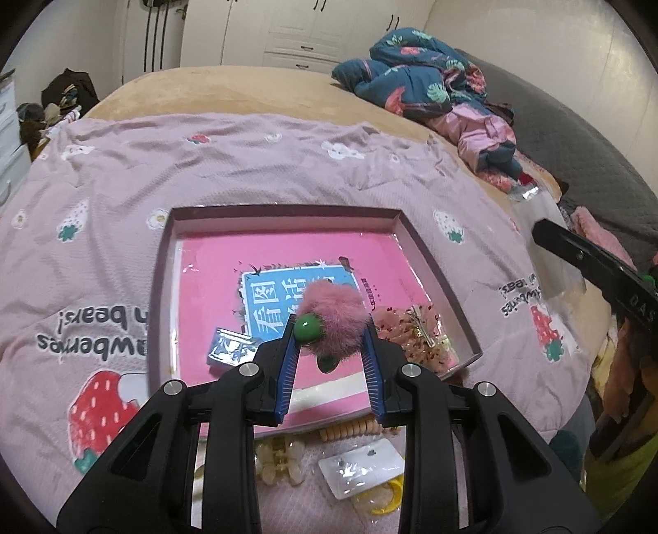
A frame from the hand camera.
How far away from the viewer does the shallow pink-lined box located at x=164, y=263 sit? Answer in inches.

About 8.2in from the camera.

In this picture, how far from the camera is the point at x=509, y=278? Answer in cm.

Roughly 37.3cm.

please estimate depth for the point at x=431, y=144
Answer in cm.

Somewhere near 70.7cm.

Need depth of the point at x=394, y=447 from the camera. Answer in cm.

Around 16.7cm.

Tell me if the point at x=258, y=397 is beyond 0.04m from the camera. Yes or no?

Yes

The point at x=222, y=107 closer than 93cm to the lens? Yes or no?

Yes

